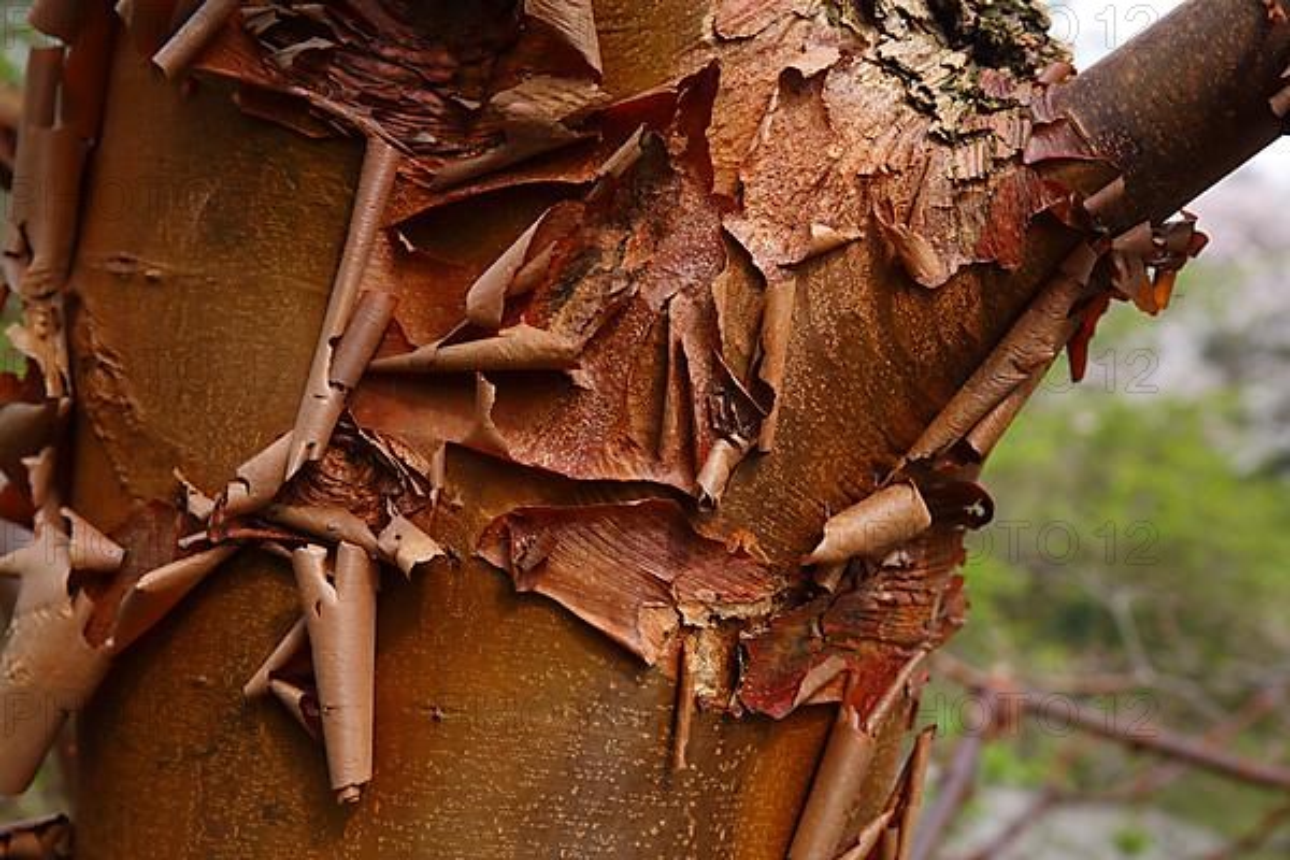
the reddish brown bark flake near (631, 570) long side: 6 cm.
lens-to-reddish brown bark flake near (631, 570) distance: 41 cm.
